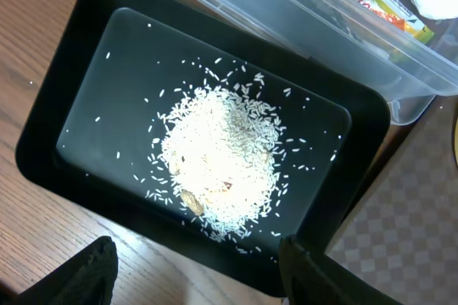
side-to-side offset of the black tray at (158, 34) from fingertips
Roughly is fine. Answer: 3 cm left
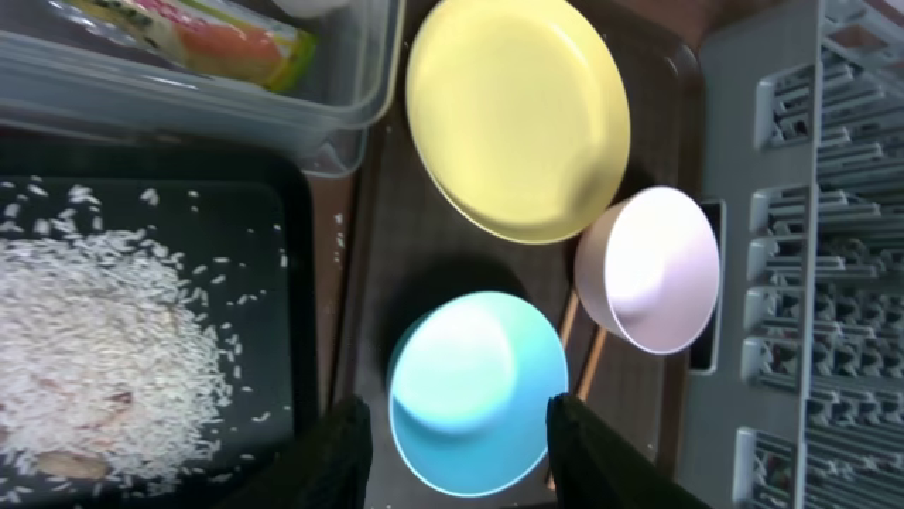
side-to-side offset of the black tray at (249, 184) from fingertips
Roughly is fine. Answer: 12 cm left
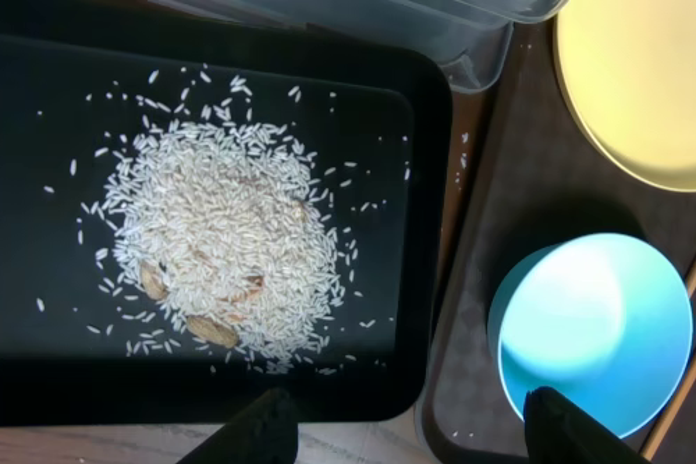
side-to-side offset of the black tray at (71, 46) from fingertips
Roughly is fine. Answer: 16 cm left
